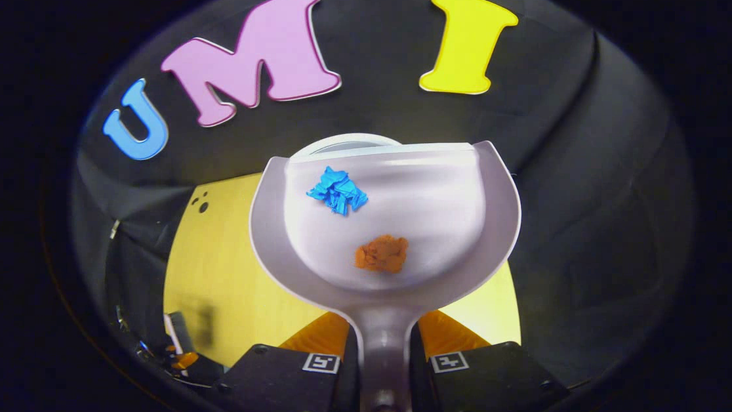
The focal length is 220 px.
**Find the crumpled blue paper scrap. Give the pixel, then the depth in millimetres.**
(338, 190), 167 millimetres

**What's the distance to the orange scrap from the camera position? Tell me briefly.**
Looking through the camera, the orange scrap is about 149 millimetres away.

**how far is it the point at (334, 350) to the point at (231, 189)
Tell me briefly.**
The point at (334, 350) and the point at (231, 189) sit about 770 millimetres from each other.

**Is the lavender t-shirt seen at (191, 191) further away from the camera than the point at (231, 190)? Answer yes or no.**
I don't see a lavender t-shirt.

